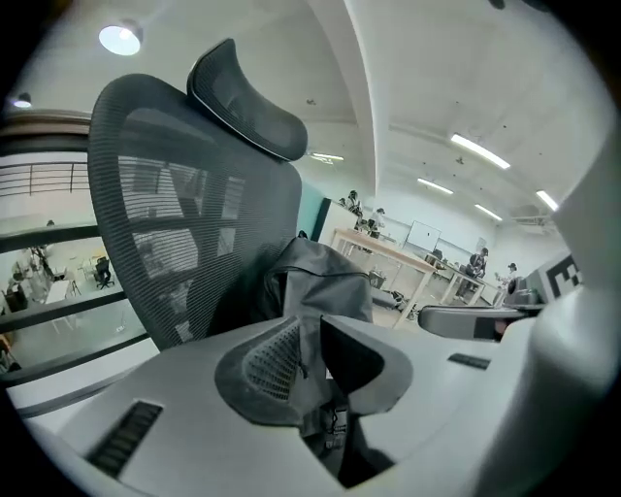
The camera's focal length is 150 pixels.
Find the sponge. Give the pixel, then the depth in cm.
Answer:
I don't see a sponge.
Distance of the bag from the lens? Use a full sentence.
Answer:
The estimated depth of the bag from the camera is 27.5 centimeters.
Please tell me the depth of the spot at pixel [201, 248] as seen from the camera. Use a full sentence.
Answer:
The range from the camera to the spot at pixel [201, 248] is 18.8 centimeters.
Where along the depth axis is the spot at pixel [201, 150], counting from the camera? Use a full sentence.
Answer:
From where the picture was taken, the spot at pixel [201, 150] is about 16.3 centimeters away.
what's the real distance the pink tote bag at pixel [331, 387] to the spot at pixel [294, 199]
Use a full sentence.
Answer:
I can't find the pink tote bag in this picture.
